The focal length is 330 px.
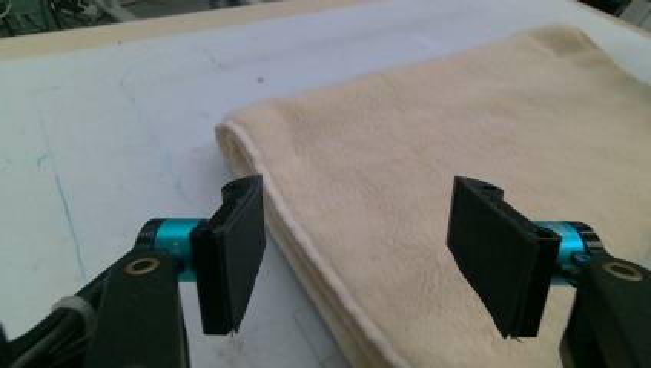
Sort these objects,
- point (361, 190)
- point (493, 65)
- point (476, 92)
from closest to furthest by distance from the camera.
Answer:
1. point (361, 190)
2. point (476, 92)
3. point (493, 65)

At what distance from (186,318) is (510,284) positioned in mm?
128

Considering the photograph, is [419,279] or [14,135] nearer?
[419,279]

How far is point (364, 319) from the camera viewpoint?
0.125 m

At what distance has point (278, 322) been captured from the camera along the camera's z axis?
0.484 feet

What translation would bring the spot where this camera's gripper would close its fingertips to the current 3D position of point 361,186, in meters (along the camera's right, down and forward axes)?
(0.010, -0.006, 0.066)

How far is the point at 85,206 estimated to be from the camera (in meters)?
0.172

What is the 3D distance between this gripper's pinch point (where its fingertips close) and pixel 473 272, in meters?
0.042

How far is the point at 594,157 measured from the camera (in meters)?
0.222

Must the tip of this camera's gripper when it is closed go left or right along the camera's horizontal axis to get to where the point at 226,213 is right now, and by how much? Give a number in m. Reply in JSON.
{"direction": "left", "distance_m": 0.033}

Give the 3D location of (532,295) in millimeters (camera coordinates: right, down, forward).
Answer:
(44, 24, 70)

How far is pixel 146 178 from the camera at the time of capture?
0.618 ft

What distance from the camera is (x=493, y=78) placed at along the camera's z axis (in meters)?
0.261

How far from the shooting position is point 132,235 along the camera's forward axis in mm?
165

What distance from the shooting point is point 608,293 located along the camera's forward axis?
5.9 centimetres

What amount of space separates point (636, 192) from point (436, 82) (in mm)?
142

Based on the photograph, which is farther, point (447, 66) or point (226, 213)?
point (447, 66)

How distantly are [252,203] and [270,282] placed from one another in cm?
8.2

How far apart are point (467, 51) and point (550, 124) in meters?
0.090

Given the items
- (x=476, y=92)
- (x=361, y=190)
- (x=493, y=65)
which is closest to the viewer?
(x=361, y=190)

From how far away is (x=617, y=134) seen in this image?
242 mm

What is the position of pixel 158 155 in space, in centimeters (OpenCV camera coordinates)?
(-10.1, -1.7, 20.1)

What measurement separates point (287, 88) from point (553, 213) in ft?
0.654

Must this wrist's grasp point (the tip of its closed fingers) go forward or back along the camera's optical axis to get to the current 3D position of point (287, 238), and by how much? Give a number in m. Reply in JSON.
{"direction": "forward", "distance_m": 0.041}

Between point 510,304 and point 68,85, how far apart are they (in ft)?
0.949

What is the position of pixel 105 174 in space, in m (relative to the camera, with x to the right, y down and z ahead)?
(-0.124, -0.006, 0.187)

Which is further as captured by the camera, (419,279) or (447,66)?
(447,66)
